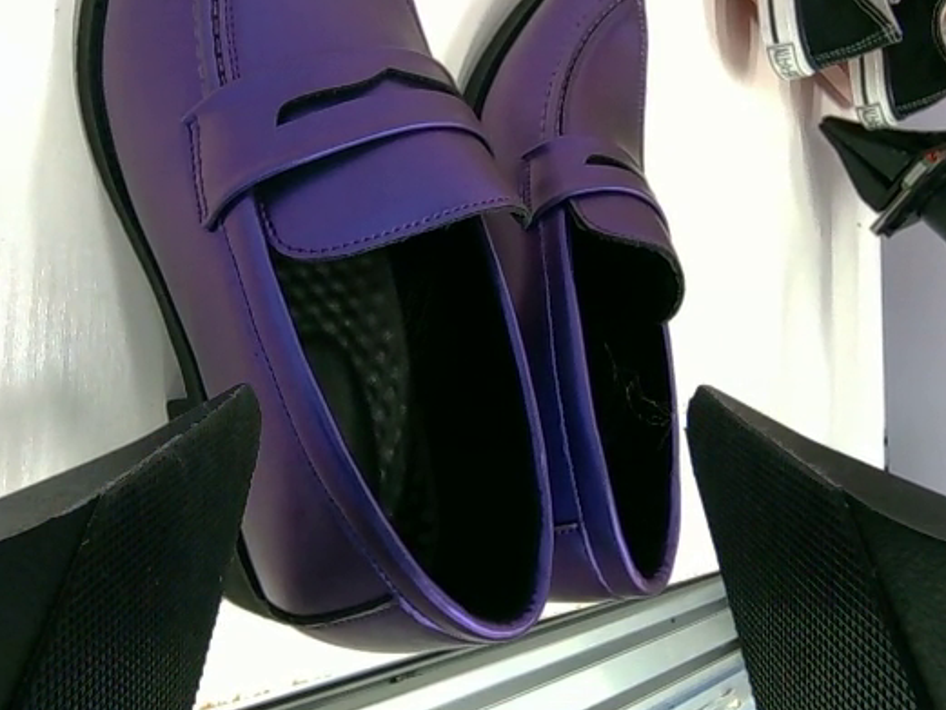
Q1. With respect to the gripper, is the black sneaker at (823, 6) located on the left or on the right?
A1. right

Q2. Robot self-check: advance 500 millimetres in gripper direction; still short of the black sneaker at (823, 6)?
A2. no

